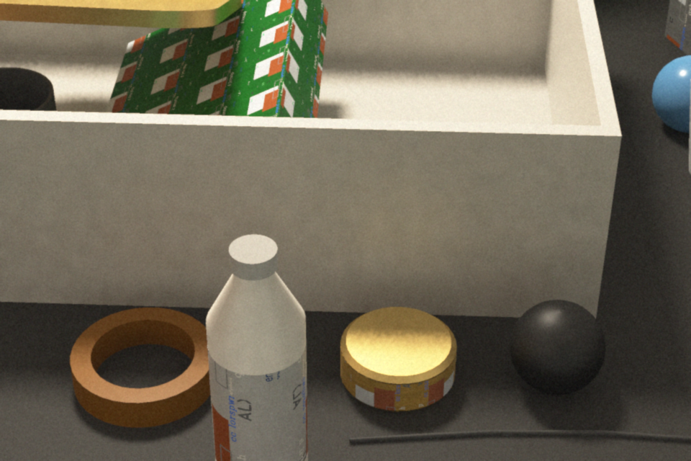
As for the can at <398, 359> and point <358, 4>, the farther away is point <358, 4>.
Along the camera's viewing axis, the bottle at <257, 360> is 90.2cm out.
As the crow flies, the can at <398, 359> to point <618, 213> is 30.4cm.
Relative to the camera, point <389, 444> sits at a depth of 101.7cm.
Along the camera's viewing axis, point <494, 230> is 108.2cm out.
